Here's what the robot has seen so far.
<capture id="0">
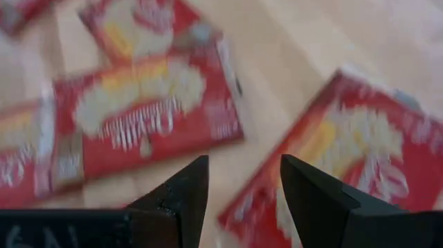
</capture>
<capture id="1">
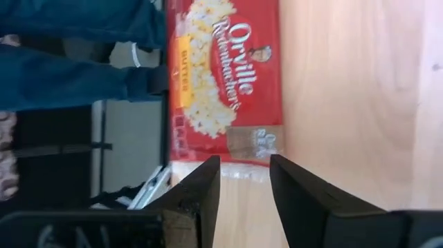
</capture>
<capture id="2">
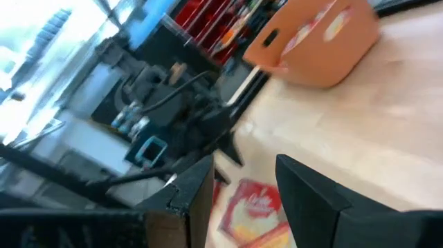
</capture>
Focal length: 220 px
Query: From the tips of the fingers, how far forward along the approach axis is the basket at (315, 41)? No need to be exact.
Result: I'd say 28cm.
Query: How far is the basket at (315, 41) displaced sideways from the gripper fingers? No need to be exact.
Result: Close to 14cm right.
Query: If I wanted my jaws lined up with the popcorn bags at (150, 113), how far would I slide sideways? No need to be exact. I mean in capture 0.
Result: Roughly 7cm left.
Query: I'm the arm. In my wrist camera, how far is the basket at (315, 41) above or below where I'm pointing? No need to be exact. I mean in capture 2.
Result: Nudge it 6cm up.
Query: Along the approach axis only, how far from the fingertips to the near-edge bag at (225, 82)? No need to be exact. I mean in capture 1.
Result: The near-edge bag at (225, 82): 8cm.
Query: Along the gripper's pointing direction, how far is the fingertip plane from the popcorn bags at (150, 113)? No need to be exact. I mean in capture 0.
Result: It's 8cm.
